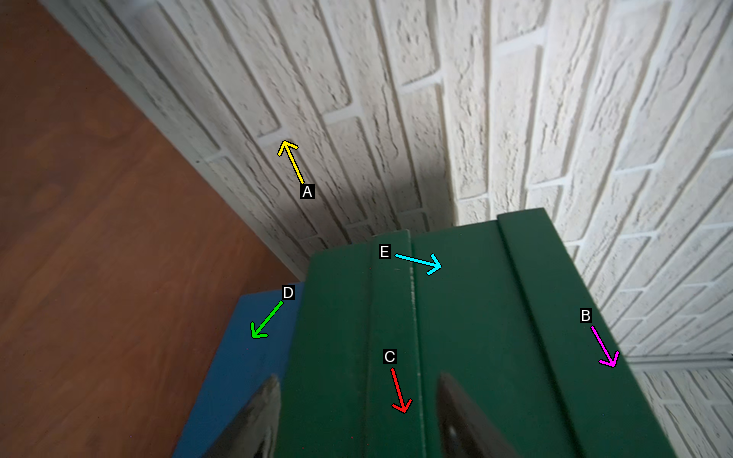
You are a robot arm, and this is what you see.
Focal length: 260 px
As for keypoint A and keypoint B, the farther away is keypoint A.
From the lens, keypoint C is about 176 mm away.
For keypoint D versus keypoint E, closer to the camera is keypoint E.
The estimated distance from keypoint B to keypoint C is 131 mm.
